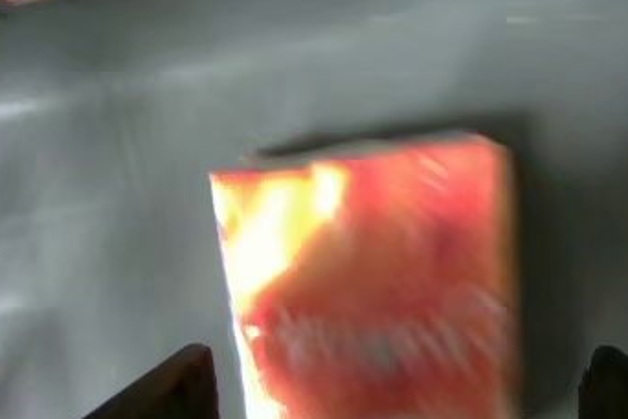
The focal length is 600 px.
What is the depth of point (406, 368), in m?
0.105
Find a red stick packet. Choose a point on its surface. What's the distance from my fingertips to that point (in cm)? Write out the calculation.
Where the fingertips would meet: at (387, 379), depth: about 9.5 cm
Red stick packet: at (366, 237), depth: about 10.4 cm
Forward = object depth - fingertip depth = 10.4 - 9.5 = 0.9 cm
Right of the fingertips: about -0.4 cm
Down from the fingertips: about -2.2 cm
Total distance = sqrt(forward^2 + right^2 + down^2) = sqrt(0.9^2 + (-0.4)^2 + (-2.2)^2) = 2.4 cm
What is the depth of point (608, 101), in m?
0.131
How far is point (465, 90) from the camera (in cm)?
13.2
